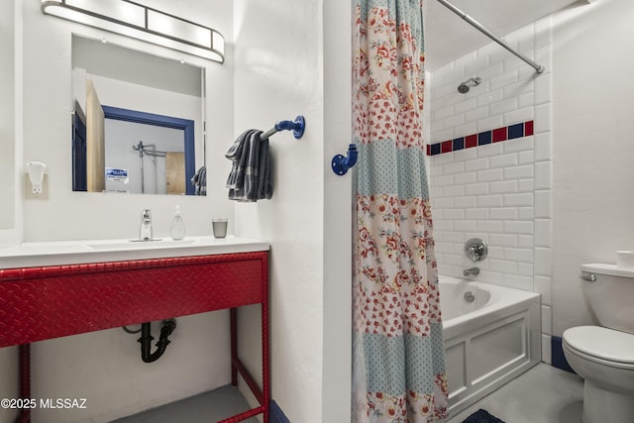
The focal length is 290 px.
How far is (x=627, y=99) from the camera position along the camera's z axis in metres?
1.61

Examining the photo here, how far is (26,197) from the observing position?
4.18 feet

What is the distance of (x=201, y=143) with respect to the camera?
171cm

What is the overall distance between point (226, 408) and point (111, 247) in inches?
40.1

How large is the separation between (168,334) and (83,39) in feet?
5.10

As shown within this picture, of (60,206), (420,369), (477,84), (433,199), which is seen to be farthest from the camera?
(433,199)

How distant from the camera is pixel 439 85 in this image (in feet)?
8.39

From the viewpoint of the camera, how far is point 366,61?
3.75ft

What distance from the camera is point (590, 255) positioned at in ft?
5.69

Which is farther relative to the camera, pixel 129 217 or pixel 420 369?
pixel 129 217

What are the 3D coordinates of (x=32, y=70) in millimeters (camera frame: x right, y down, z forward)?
(-1286, -635, 1288)

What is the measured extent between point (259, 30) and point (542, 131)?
1.92m

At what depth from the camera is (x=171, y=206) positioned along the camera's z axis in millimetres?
1625

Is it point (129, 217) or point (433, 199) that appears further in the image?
point (433, 199)

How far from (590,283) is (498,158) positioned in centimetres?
98

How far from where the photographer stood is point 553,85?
74.7 inches

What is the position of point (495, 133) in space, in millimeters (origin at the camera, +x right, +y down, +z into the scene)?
(1343, -588, 2143)

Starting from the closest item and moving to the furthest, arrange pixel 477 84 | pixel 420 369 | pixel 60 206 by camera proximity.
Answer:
pixel 420 369, pixel 60 206, pixel 477 84

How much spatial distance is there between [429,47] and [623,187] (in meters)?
1.59

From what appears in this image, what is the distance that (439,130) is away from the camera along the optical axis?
2551 mm

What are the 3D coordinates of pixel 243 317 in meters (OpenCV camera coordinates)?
(-0.43, 0.61, 1.65)

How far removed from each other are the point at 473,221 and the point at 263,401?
195 centimetres

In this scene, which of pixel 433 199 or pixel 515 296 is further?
pixel 433 199
